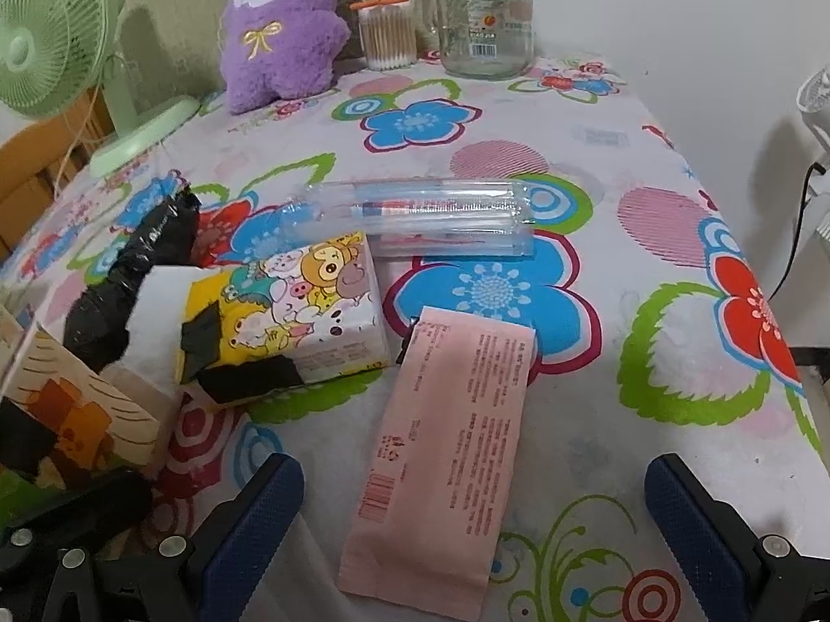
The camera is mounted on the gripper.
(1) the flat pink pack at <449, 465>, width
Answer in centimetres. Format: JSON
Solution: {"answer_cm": 3.8}
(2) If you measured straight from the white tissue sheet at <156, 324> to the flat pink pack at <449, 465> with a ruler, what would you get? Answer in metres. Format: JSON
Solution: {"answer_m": 0.126}
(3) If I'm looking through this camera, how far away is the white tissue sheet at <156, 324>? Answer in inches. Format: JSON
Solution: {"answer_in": 5.0}
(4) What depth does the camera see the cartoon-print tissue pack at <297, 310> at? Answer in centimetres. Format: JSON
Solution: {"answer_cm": 12.1}
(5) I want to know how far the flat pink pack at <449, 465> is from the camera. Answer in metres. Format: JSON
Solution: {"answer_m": 0.107}
